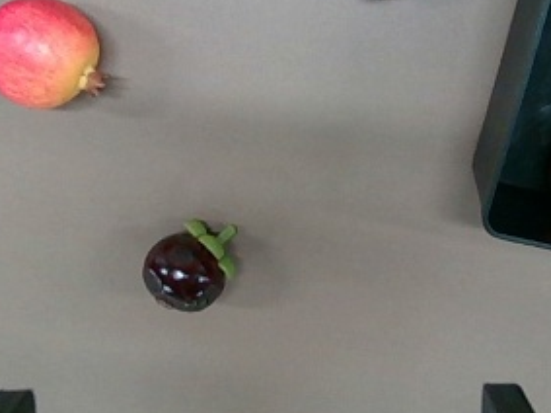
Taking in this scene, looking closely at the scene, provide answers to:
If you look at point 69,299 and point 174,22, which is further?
point 69,299

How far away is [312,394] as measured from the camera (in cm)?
64.2

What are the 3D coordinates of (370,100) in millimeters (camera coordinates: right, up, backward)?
(71, 79, -555)

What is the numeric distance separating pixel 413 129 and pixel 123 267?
0.831 feet

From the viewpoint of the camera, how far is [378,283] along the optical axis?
605 millimetres

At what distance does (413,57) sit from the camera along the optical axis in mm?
542

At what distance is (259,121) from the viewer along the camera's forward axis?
56.5cm

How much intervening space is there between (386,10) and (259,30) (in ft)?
0.30

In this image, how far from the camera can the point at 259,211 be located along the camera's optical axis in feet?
1.94

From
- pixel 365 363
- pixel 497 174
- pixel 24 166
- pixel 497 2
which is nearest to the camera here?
pixel 497 174

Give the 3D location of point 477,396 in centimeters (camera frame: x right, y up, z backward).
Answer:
(16.7, -15.5, -63.3)

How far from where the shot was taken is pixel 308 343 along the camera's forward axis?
627mm

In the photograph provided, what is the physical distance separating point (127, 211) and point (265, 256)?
0.11 m

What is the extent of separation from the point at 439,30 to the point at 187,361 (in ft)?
1.09

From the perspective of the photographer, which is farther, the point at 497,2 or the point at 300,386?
the point at 300,386

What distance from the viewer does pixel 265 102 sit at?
560 millimetres

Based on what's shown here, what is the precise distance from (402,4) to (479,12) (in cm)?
5.7

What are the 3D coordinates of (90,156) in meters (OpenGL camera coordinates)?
(-0.141, 0.039, -0.585)

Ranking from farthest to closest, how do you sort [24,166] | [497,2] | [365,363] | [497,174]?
[365,363] > [24,166] > [497,2] > [497,174]

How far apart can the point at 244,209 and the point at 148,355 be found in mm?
151

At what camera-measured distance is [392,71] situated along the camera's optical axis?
0.55 metres

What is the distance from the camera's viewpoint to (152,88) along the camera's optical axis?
56.3 centimetres
